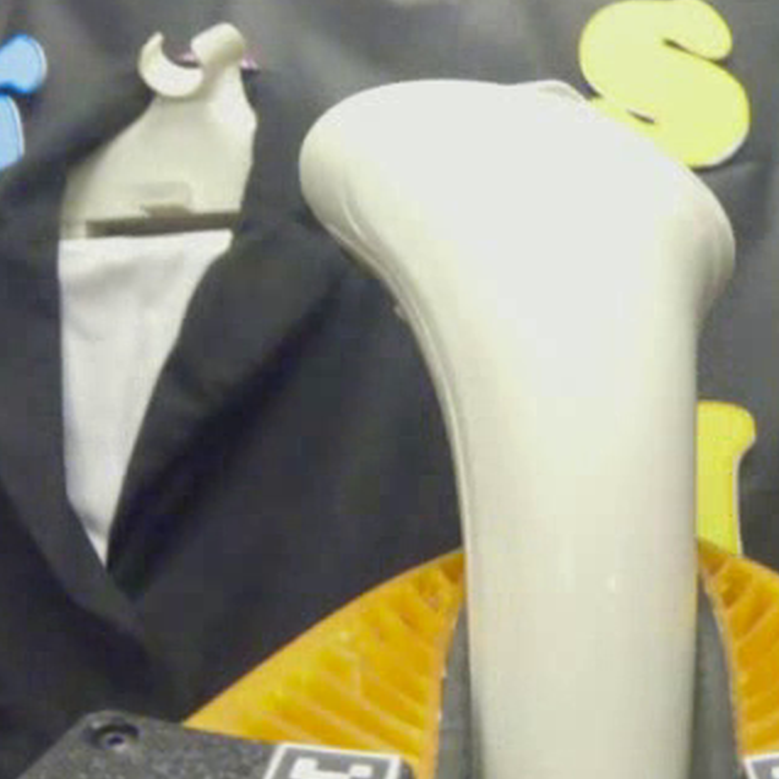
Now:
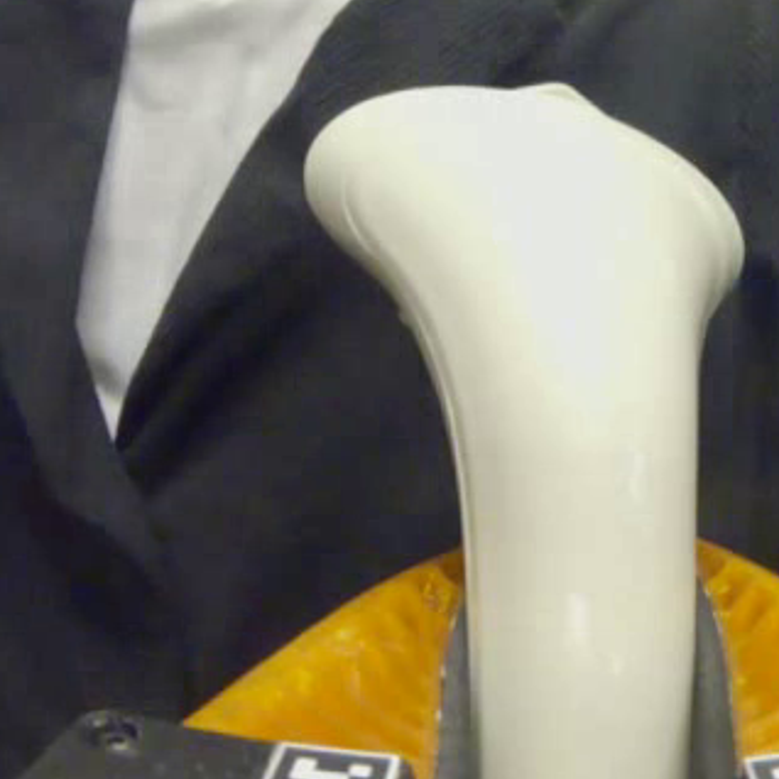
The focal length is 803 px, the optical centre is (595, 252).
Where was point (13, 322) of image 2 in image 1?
[24, 489]
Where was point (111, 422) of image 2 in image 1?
[101, 553]
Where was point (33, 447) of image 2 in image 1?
[54, 572]
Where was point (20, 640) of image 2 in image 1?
[62, 706]
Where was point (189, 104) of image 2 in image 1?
[112, 337]
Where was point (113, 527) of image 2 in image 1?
[119, 619]
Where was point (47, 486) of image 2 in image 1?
[70, 596]
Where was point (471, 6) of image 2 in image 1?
[287, 253]
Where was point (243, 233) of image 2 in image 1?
[165, 427]
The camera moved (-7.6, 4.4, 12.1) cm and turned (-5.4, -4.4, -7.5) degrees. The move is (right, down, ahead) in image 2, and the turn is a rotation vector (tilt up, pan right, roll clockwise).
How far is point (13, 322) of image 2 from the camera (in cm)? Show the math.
In image 1: (24, 489)
Lens distortion: too large to triangulate
Estimated depth ≈ 21.3 cm
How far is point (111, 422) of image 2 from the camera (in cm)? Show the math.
In image 1: (101, 553)
Lens distortion: too large to triangulate
Estimated depth ≈ 22.1 cm
